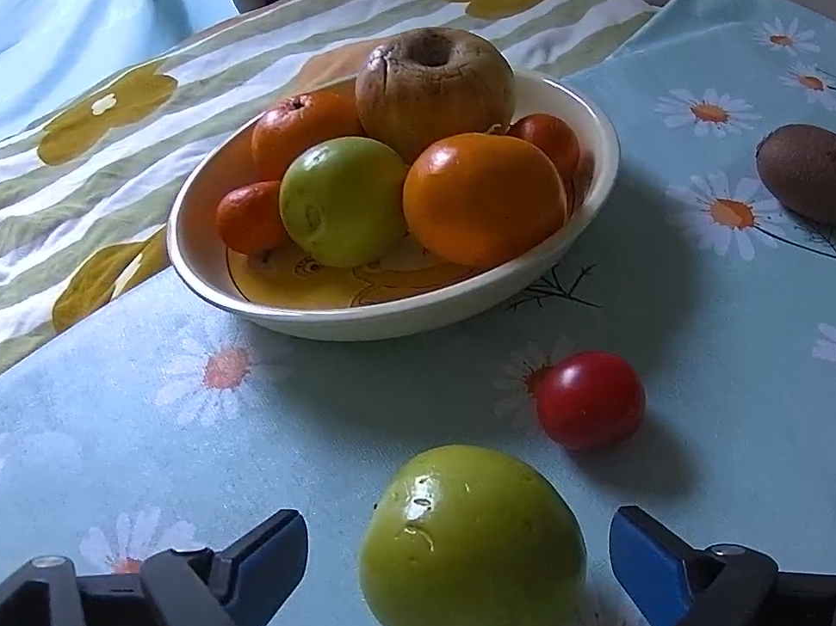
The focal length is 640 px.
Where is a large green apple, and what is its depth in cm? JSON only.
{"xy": [471, 557], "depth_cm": 13.1}
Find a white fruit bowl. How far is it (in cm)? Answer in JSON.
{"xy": [213, 184], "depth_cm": 28.8}
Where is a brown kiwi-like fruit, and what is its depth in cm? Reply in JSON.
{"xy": [815, 173], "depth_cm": 23.5}
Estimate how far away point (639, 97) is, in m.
0.340
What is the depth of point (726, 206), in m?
0.268
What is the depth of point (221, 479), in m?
0.213
